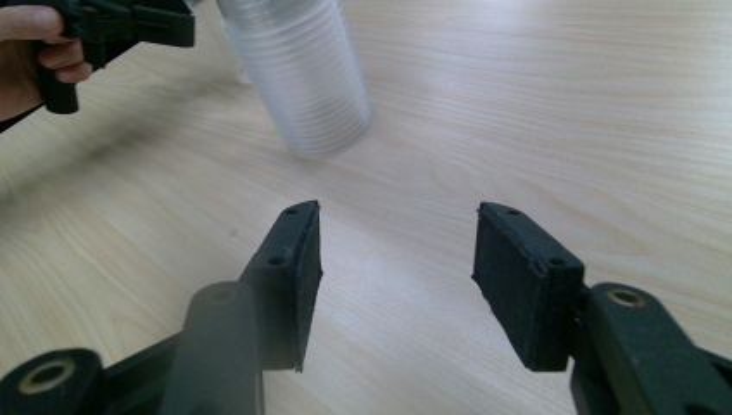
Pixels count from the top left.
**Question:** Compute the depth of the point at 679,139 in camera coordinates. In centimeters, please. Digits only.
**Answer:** 20.1

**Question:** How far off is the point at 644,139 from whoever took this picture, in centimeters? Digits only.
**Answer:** 20.6

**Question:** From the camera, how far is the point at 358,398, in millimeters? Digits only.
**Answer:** 160

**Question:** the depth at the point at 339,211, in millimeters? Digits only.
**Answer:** 229

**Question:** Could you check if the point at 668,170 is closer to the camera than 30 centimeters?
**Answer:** yes

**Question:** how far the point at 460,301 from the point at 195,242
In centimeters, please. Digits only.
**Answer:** 17.0

